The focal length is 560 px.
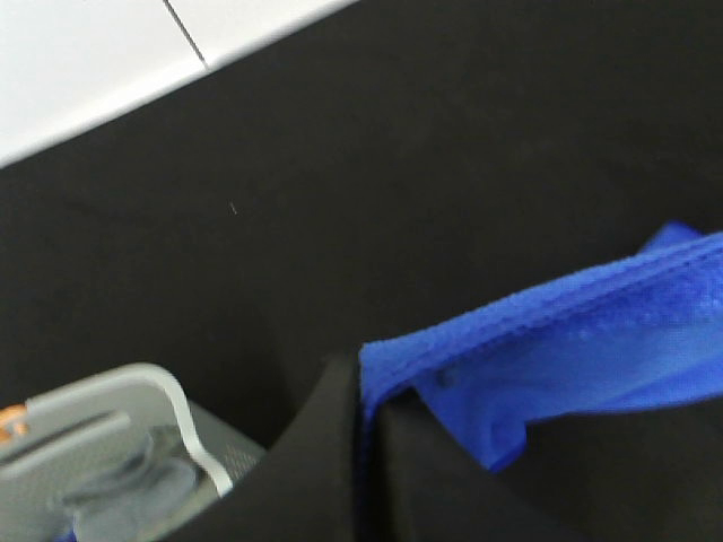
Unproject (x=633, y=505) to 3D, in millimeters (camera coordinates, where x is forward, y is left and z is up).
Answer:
(432, -210, -199)

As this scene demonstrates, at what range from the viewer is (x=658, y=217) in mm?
546

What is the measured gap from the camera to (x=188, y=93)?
85.7 centimetres

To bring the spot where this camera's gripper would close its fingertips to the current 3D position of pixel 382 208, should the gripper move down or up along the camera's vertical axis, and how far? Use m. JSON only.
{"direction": "up", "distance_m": 0.076}

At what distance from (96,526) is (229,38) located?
2.294 ft

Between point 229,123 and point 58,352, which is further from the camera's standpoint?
point 229,123

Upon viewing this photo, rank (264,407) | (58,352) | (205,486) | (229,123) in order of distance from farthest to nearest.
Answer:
(229,123) → (58,352) → (264,407) → (205,486)

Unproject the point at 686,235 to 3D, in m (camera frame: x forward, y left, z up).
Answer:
(0.529, -0.307, 0.010)

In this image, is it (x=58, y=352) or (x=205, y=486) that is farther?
(x=58, y=352)

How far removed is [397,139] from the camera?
0.691 metres

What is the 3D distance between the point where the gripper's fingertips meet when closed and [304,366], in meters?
0.460

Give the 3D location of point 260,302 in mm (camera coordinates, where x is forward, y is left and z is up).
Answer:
(623, 111, -62)

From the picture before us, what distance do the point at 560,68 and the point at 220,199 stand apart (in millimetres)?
451

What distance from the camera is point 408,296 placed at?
0.576m

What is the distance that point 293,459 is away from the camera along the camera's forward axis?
7.7cm

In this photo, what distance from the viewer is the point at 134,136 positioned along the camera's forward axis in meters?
0.837

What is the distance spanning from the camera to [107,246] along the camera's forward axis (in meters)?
0.731

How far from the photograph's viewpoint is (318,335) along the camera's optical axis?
1.911ft

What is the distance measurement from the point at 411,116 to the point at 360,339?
299 millimetres

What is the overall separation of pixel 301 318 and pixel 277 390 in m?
0.078

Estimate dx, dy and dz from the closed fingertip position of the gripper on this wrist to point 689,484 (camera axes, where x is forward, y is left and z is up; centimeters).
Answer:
(30.8, -25.2, -15.0)

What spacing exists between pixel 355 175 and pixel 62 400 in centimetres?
39.8

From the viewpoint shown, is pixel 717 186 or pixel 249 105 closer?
pixel 717 186

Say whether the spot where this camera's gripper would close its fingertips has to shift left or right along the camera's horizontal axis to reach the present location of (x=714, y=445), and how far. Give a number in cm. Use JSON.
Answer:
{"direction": "right", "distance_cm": 27.7}

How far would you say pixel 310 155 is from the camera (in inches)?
28.30

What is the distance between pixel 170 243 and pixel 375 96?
1.073ft

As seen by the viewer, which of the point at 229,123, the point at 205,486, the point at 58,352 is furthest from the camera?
the point at 229,123
